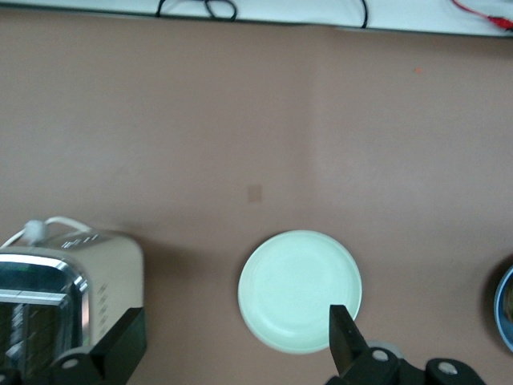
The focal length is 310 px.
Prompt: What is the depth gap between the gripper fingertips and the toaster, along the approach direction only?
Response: Approximately 17.2 cm

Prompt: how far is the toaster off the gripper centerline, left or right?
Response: Left 20.1 cm

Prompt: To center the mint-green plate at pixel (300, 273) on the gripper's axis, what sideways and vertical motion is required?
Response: Right 7.8 cm; down 9.7 cm

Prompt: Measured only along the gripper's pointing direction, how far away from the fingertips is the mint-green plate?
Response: Approximately 34.6 cm

